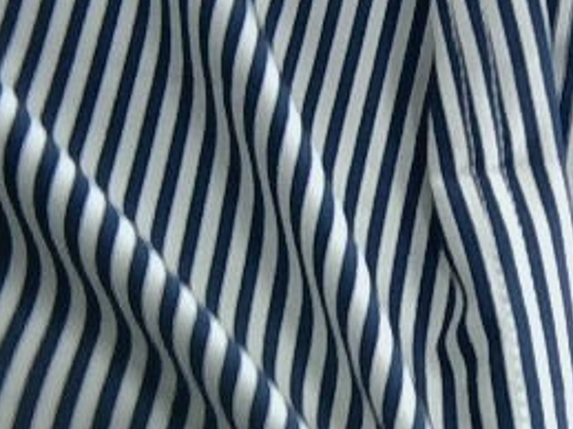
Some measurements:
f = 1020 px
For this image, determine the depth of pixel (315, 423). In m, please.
It's 0.189 metres away.

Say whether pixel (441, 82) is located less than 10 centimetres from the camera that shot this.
no

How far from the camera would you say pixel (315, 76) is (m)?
0.215 metres.

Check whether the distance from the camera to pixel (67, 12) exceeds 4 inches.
yes

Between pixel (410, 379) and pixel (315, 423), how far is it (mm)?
19 millimetres or so.

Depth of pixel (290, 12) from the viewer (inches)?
Somewhere near 8.7 inches.

